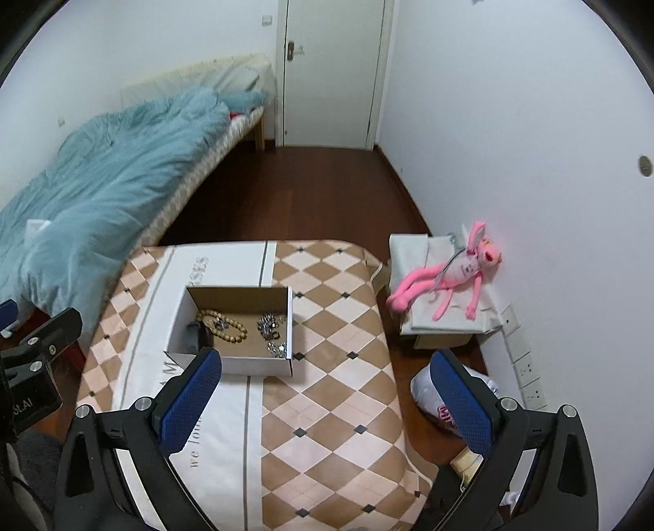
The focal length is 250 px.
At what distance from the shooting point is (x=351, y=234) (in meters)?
1.315

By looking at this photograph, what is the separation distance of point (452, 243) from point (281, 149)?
6.050 feet

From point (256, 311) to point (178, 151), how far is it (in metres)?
0.689

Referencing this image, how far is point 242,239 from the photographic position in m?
1.234

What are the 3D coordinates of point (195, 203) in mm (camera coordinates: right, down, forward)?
(-847, -487, 1443)

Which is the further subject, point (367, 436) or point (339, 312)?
point (339, 312)

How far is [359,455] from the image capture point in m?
0.277

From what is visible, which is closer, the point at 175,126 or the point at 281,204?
the point at 175,126

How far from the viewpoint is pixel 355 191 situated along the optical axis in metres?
1.628

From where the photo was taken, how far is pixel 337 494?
236mm

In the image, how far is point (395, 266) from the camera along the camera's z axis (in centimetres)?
90.5

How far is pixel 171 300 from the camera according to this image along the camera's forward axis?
0.425 meters

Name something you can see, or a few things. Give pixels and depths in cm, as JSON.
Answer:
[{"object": "folded white cloth", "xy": [413, 253], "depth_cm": 92.0}]

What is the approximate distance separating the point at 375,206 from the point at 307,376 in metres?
1.359

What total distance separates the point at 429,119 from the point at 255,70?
55.67 inches

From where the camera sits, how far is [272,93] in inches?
65.57

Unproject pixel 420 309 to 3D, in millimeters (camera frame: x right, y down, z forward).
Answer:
(302, 100, 757)

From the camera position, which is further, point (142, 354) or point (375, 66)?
point (375, 66)
